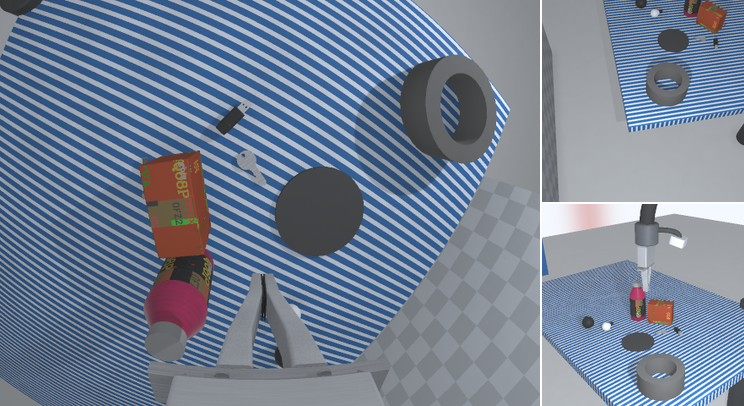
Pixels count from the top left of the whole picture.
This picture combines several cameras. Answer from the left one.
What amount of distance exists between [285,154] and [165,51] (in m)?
0.159

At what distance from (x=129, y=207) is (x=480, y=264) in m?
0.727

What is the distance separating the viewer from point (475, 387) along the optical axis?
383 millimetres

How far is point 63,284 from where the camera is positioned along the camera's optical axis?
0.948 ft

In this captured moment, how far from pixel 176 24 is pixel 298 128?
163 millimetres

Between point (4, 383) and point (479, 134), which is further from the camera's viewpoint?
point (4, 383)

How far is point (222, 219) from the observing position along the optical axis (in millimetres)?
289

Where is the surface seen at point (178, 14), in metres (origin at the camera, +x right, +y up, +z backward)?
(-0.087, 0.188, -0.227)

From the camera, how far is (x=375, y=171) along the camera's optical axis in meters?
0.294

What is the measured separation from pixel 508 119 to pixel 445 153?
137.3cm

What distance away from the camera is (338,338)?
353mm

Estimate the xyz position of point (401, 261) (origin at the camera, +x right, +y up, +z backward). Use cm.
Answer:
(16.9, -7.3, -33.0)

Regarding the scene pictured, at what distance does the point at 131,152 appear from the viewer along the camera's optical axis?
25.9 centimetres

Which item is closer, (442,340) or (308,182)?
(308,182)

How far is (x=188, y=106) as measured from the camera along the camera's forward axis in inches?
10.02

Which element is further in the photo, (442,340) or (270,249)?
(442,340)

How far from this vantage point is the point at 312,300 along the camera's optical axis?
0.329m
